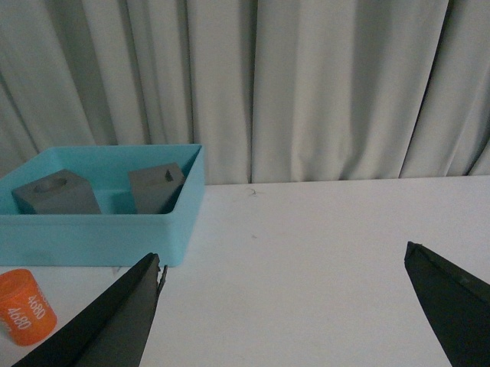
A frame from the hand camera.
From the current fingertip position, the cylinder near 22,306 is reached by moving 9.8 in left, 8.1 in down and 5.5 in forward.
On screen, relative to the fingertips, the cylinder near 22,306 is lower.
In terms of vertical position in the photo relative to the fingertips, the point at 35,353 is further down.
